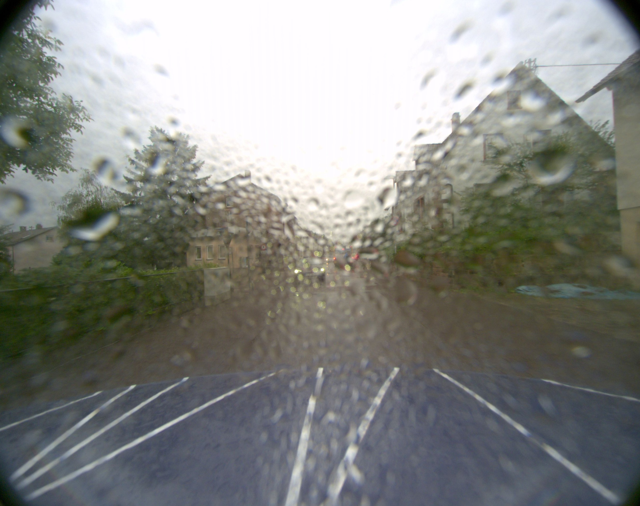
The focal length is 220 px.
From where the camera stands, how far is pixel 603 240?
24.8 ft

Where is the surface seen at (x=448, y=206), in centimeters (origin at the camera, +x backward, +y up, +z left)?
(-1312, 287, -742)

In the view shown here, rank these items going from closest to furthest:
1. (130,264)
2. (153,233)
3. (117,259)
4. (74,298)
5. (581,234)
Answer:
(74,298) → (581,234) → (153,233) → (130,264) → (117,259)

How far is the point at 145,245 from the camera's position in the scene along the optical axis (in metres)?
22.0

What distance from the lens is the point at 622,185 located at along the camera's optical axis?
707cm

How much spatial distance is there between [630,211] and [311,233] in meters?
60.5

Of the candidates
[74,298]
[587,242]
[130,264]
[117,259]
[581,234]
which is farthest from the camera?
[117,259]

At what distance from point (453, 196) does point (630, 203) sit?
6484 mm

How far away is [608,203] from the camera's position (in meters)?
9.75

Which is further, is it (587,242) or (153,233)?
(153,233)

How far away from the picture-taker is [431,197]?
13.9 metres

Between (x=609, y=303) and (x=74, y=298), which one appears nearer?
(x=74, y=298)

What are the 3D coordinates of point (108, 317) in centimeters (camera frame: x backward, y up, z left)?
(-399, -110, 378)

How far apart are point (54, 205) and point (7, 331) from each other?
41874 mm

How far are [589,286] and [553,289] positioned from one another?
3.96 ft

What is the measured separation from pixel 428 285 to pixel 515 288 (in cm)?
305

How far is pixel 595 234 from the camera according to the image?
8.04 m

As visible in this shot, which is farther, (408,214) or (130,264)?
(130,264)

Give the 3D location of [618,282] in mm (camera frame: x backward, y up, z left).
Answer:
(-7101, -841, -9407)

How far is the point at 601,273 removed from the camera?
728cm

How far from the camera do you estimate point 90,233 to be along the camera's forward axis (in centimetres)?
2863

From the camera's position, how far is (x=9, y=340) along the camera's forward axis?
2.75 metres

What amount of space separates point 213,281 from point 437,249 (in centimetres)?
926
